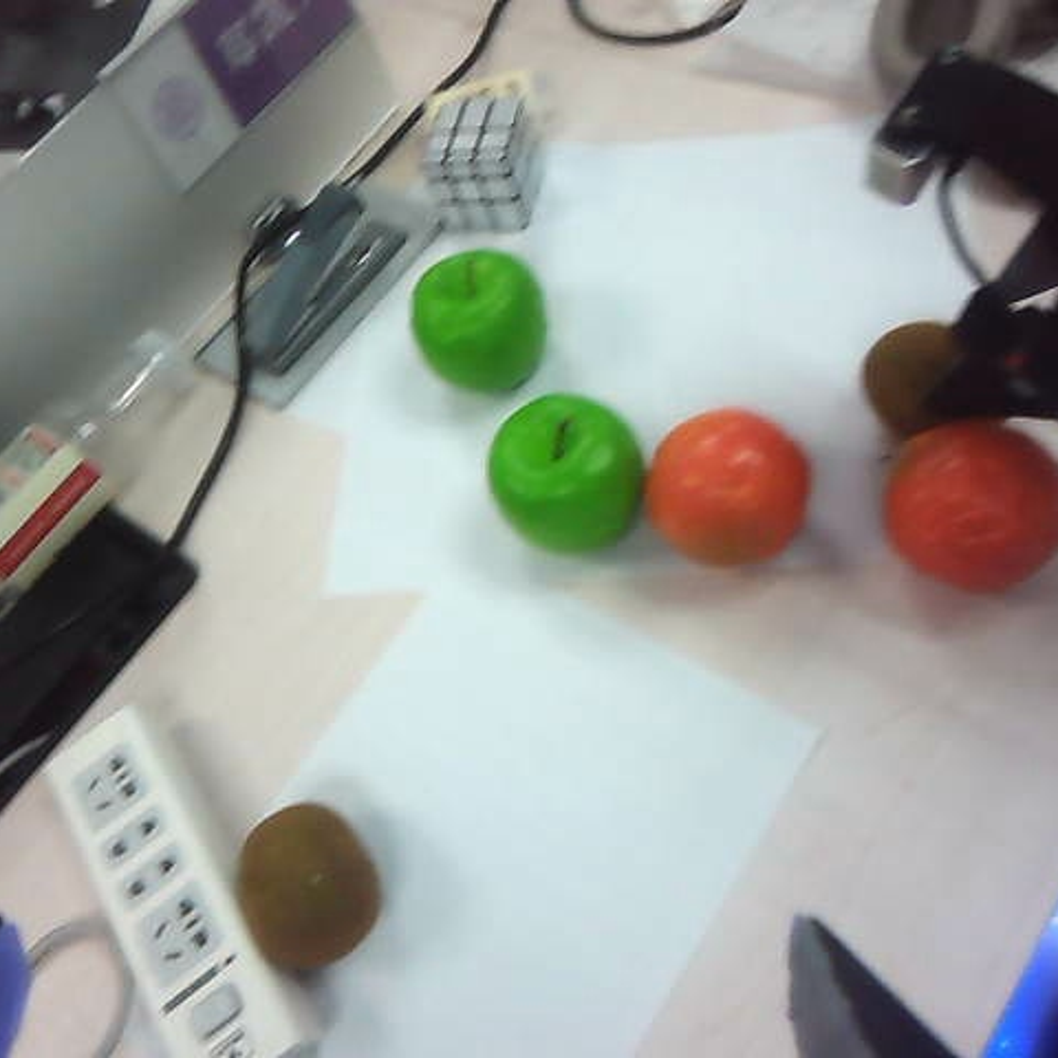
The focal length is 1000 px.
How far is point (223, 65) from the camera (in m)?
0.621
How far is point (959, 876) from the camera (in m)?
0.414
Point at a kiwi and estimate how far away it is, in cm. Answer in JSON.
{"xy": [307, 880], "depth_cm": 43.3}
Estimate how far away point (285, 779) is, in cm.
51.8
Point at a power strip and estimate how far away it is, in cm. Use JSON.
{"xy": [139, 825], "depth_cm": 48.7}
